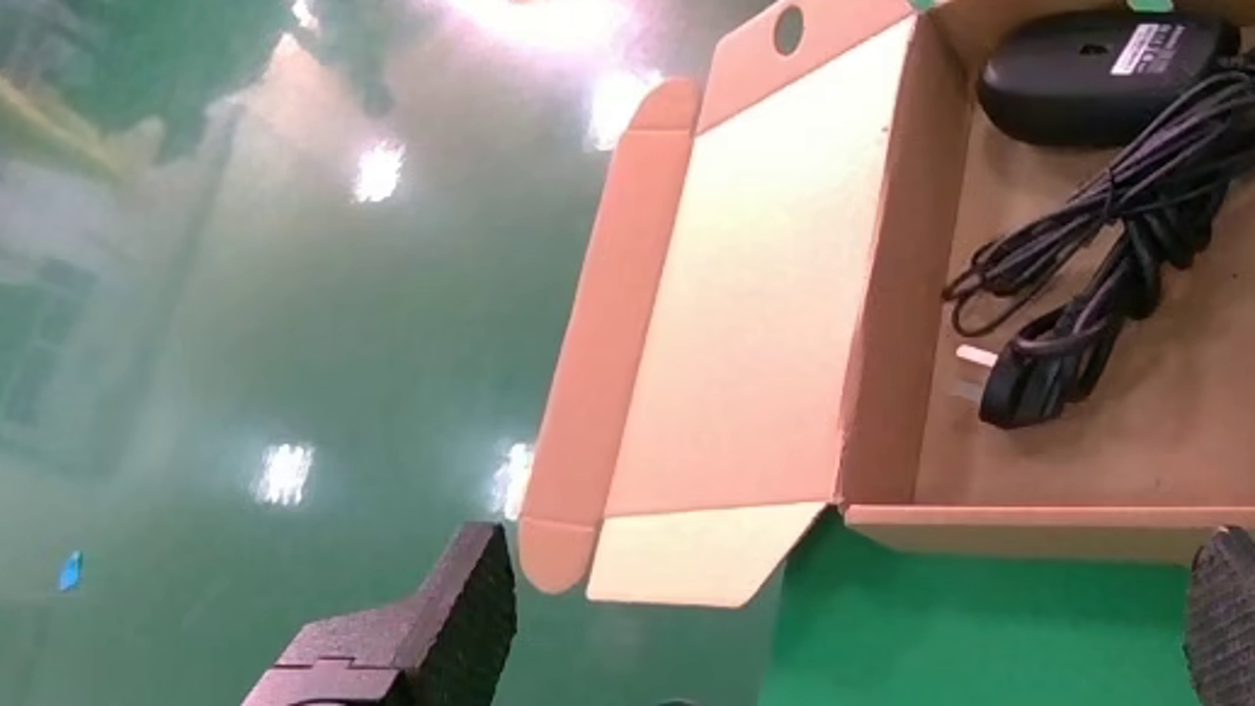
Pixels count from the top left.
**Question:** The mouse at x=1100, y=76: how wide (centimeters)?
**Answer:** Approx. 5.7 centimeters.

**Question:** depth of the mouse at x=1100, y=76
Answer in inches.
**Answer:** Approx. 16.3 inches.

